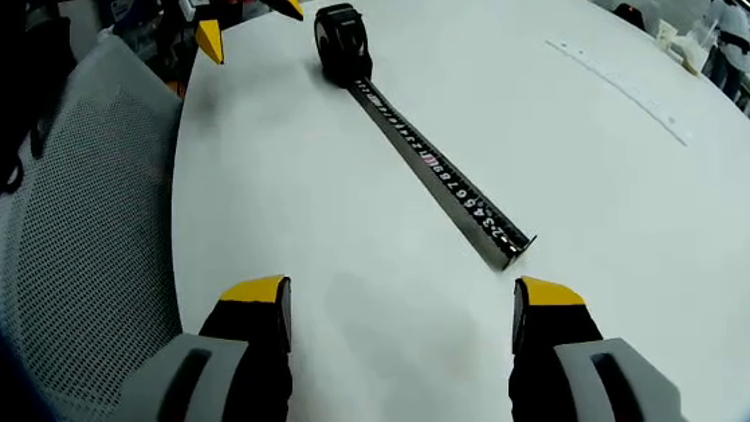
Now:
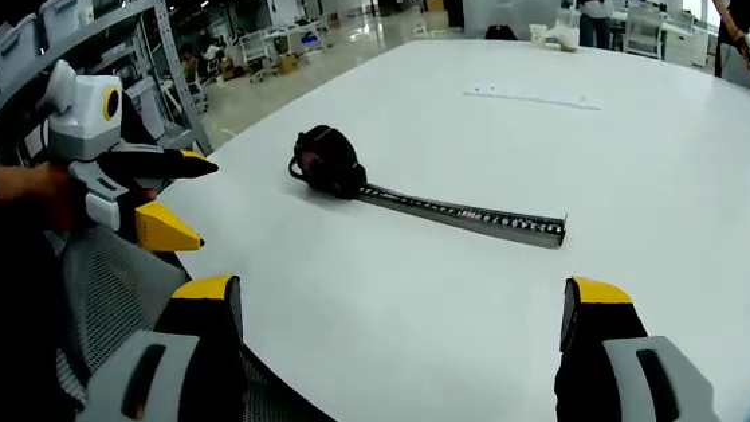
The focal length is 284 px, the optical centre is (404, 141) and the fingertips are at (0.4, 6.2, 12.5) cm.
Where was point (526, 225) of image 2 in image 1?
[481, 214]
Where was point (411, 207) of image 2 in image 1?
[386, 121]
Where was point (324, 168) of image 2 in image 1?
[329, 46]
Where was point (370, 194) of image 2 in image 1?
[362, 90]
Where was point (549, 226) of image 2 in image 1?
[505, 236]
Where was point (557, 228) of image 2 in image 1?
[513, 245]
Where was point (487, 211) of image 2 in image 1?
[452, 169]
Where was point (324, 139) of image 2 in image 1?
[336, 16]
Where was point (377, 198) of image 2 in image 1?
[364, 97]
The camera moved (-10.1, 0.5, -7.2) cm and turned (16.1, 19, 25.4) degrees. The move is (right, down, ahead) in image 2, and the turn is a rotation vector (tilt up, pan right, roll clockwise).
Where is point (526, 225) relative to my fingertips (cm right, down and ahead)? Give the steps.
In image 1: (481, 214)
Lens distortion: too large to triangulate
Depth by eye ~ 25.7 cm
Right of the camera ~ 12.2 cm
Down from the camera ~ 8.3 cm
Offset = (right, down, depth) - fingertips = (12.2, 8.3, 25.7) - (0.4, 6.2, 12.5) = (11.8, 2.1, 13.2) cm
Is that point where the fingertips would close? no
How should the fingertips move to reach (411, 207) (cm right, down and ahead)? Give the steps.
In image 1: (386, 121)
Lens distortion: small
Without the rotation = (386, 121) rotated by (-16.1, -19, -25.4) degrees = (298, 235)
Disparity in x = 298 - 411 = -113 px
Pixels from centre = 298 - 404 = -106 px
Depth = (focal length * move right - pixels from centre * move ahead) / disparity = (284 * (-10.1) - (-106) * (-7.2)) / (-113) = (-2868.4 - 763.2) / (-113) = -3631.6 / (-113) = 32.1 cm
Right of the camera = (x - centre x) * depth / focal length = (411 - 404) * 32.1 / 284 = 0.8 cm
Down from the camera = (y - centre y) * depth / focal length = (207 - 141) * 32.1 / 284 = 7.5 cm
Offset = (right, down, depth) - fingertips = (0.8, 7.5, 32.1) - (0.4, 6.2, 12.5) = (0.4, 1.3, 19.6) cm
Is that point where the fingertips would close? no
